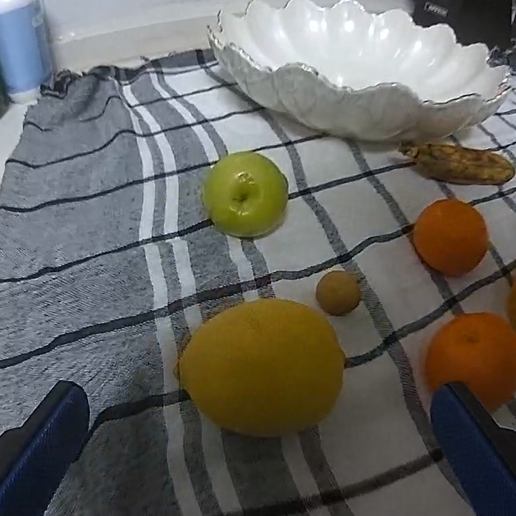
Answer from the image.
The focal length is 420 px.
After trading the spots of the browned banana and the green apple, which way would the green apple have moved in the picture, left or right?
A: right B: left
-> A
On the horizontal interval spanning the centers of the green apple and the browned banana, which end, left or right, is the browned banana at?
A: left B: right
-> B
